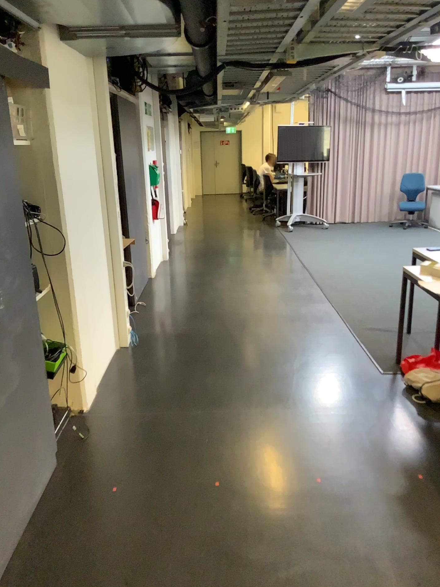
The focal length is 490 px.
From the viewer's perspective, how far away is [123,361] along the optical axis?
149 inches

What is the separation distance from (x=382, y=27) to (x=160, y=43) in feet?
3.91

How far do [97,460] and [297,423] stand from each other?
1.14 m

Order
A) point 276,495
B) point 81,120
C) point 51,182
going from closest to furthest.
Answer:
1. point 276,495
2. point 51,182
3. point 81,120

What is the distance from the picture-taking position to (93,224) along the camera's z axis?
11.1 feet

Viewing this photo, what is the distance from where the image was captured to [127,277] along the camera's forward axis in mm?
4291

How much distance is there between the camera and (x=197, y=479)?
2447mm

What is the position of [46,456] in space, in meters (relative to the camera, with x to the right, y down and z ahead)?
(-0.86, 0.80, 2.44)

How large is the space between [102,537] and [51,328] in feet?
3.97

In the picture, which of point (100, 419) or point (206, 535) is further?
point (100, 419)

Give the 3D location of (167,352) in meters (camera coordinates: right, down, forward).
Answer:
(-0.42, 0.47, 3.97)

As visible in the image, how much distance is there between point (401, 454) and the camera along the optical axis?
103 inches

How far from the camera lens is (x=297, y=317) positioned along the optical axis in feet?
15.3

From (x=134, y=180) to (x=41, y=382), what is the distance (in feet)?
9.56

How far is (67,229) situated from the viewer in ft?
9.43

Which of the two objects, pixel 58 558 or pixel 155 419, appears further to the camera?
pixel 155 419

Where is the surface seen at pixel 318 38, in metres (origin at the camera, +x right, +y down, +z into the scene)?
(0.53, -1.37, 2.63)

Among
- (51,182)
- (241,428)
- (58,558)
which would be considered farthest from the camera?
(241,428)

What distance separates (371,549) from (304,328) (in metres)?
2.48

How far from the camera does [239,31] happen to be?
246 centimetres

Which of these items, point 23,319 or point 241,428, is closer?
point 23,319

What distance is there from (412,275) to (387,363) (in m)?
0.81

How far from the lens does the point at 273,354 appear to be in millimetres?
3883
